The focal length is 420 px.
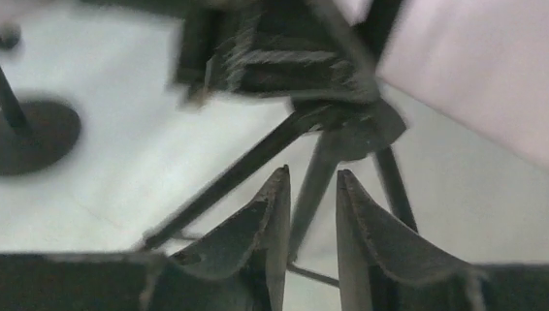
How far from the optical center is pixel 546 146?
541 mm

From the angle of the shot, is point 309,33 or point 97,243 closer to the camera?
point 309,33

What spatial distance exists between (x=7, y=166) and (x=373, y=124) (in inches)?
15.83

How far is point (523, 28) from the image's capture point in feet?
1.522

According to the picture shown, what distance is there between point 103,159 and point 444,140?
434mm

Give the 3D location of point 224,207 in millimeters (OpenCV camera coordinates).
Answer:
(-53, 56, 465)

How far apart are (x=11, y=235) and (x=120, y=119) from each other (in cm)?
16.5

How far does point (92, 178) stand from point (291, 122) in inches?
12.44

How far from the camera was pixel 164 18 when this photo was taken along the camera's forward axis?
0.165m

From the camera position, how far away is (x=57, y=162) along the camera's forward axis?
0.467 metres

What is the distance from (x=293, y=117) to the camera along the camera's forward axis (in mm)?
227

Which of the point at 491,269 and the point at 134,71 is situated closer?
the point at 491,269

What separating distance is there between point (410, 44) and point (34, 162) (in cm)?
48.1

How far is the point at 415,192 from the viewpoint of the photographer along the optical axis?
50.9cm

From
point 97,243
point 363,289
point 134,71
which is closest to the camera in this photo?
point 363,289

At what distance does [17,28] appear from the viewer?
1.925 ft

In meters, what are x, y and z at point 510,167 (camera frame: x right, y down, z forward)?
(0.327, 0.017, 0.550)

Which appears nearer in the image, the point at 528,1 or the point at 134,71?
the point at 528,1

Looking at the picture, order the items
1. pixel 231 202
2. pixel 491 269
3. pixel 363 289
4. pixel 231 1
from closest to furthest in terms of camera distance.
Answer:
pixel 491 269 → pixel 363 289 → pixel 231 1 → pixel 231 202

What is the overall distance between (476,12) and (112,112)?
1.518 ft

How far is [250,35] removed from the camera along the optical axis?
0.555 feet

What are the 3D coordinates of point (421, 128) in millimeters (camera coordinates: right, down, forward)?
(208, -38, 574)

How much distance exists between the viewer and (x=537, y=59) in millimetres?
476
